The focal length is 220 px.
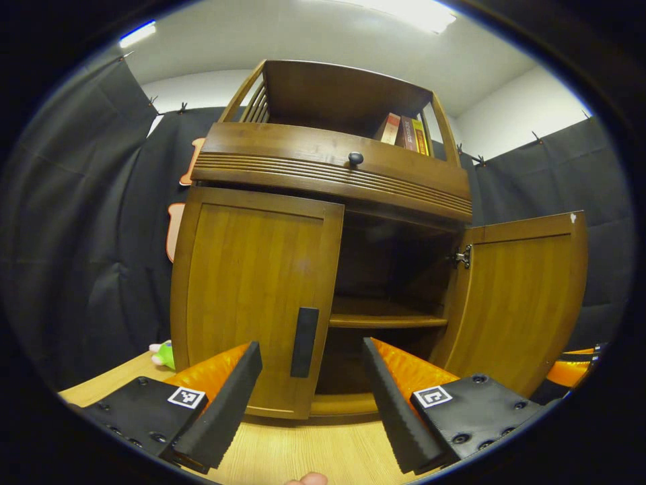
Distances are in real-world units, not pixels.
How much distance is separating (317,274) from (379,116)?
2.612 feet

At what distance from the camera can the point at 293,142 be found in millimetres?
355

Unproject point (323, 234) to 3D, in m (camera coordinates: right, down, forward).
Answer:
(0.001, -0.016, 0.351)

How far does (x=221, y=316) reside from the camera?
12.17 inches

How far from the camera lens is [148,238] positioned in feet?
2.496

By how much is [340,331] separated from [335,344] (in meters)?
0.063

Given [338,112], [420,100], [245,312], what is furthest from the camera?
[338,112]

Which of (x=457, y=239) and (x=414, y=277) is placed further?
(x=414, y=277)

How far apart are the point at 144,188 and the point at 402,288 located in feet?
3.907

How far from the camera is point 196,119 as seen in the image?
853 millimetres

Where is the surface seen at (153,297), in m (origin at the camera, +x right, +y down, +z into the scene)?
(-0.807, 0.298, 0.767)

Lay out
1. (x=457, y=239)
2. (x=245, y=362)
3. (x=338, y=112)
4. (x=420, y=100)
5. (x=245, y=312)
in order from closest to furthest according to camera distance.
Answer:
(x=245, y=362)
(x=245, y=312)
(x=457, y=239)
(x=420, y=100)
(x=338, y=112)

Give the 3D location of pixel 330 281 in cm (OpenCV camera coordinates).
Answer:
(1.2, 7.1, 34.3)

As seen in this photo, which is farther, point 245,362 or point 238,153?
point 238,153

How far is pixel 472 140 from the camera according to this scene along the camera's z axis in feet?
4.740

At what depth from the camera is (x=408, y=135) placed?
1.839 ft

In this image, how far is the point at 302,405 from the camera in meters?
0.300

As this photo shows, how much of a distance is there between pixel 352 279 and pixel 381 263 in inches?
4.72

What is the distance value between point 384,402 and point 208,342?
337mm

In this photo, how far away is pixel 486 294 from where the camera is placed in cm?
29.5

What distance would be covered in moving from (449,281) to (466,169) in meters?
0.946

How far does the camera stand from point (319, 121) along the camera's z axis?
31.82 inches

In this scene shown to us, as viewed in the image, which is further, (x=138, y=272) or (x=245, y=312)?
(x=138, y=272)
